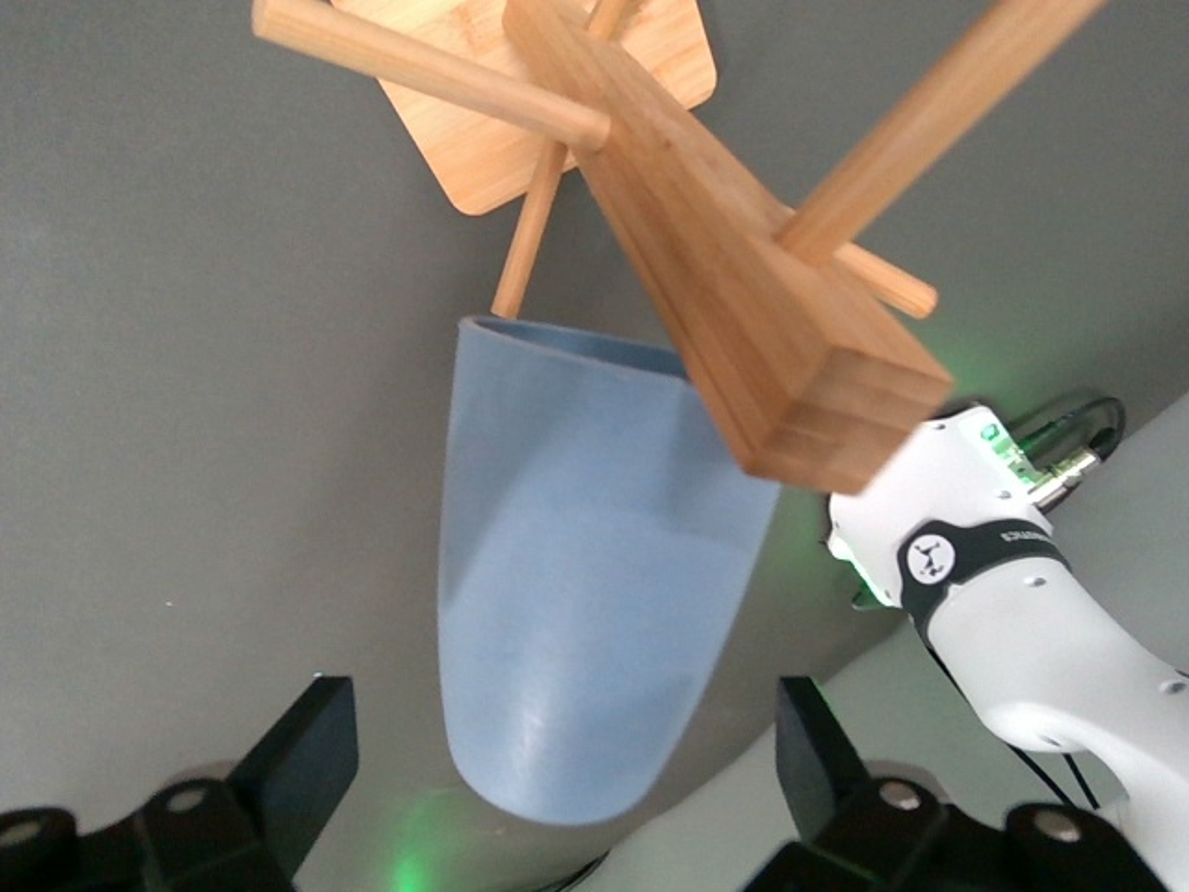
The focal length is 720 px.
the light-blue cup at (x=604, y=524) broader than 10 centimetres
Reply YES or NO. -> NO.
